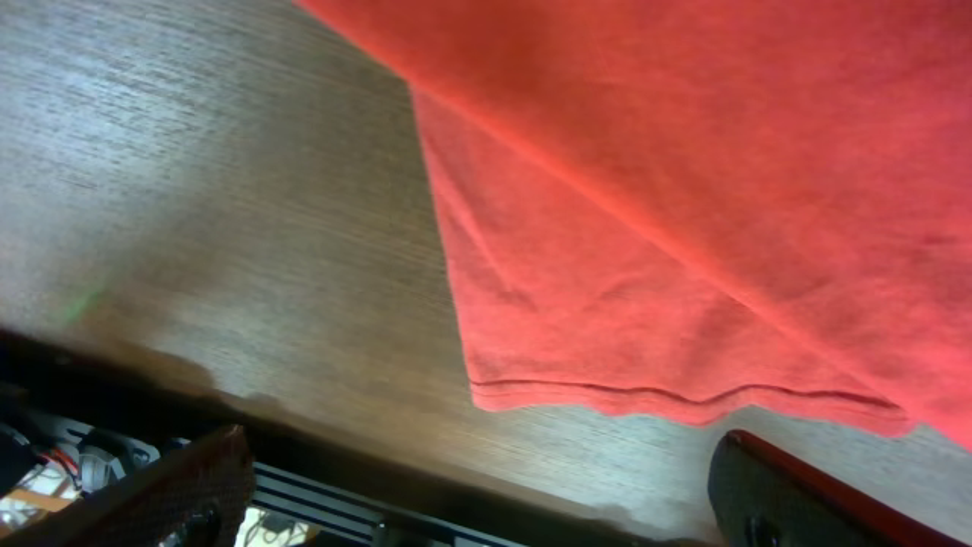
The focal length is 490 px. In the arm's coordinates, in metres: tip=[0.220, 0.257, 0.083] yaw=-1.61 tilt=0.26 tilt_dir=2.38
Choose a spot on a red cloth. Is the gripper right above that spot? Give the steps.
Red cloth: pixel (700, 154)
Spot straight below the gripper: (529, 219)
Gap right in the image ≈ 0.049 m
Gap up in the image ≈ 0.027 m
Image right, in the arm's axes = (cos(yaw), sin(yaw)) = (cos(-1.61), sin(-1.61)) = (-0.039, -0.999)
Image up, in the arm's axes = (-sin(yaw), cos(yaw)) = (0.999, -0.039)
Move = gap right * image right + gap up * image up = 0.049 * (-0.039, -0.999) + 0.027 * (0.999, -0.039) = (0.025, -0.050) m
New position = tip + move = (0.220, 0.257) + (0.025, -0.050) = (0.245, 0.207) m
Length of the move = sqrt(0.025^2 + (-0.050)^2) = 0.056 m
Lined up (within 0.02 m)? 0.056 >= 0.02, so no
